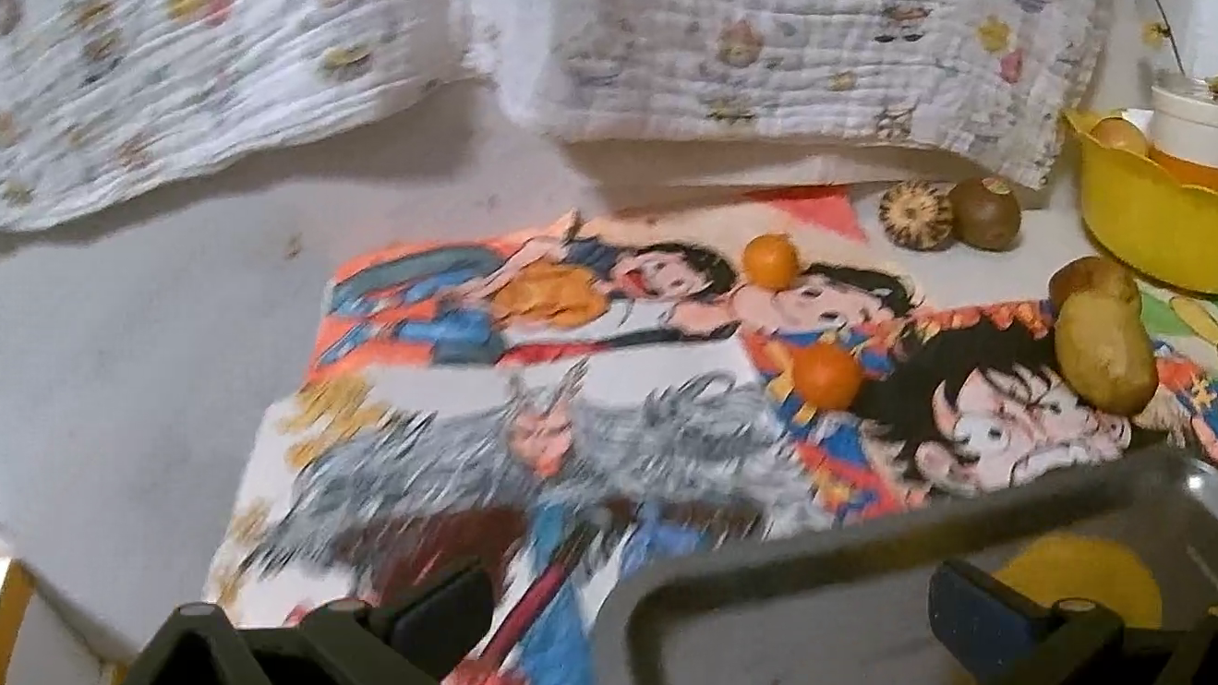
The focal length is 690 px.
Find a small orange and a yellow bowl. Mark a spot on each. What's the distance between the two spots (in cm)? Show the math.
Small orange: pixel (768, 259), depth: about 40.4 cm
Yellow bowl: pixel (1194, 239), depth: about 39.1 cm
Difference across the image: about 31.2 cm
Depth difference = 40.4 - 39.1 = 1.3 cm
Distance = sqrt(difference across the image^2 + depth difference^2) = sqrt(31.2^2 + 1.3^2) = 31.2 cm
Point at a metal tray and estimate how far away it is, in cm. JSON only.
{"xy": [706, 647], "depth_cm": 21.9}
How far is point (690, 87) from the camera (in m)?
0.387
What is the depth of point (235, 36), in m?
0.302
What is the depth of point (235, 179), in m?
0.367
